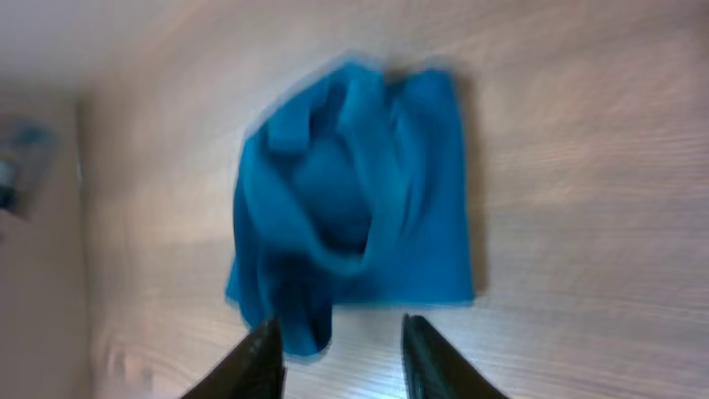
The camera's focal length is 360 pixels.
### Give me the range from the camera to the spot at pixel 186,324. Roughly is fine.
Approximately 57 centimetres.

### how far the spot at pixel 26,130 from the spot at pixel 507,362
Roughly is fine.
I get 107 centimetres.

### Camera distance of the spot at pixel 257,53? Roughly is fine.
Roughly 47 centimetres.

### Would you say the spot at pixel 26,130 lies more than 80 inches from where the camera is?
No

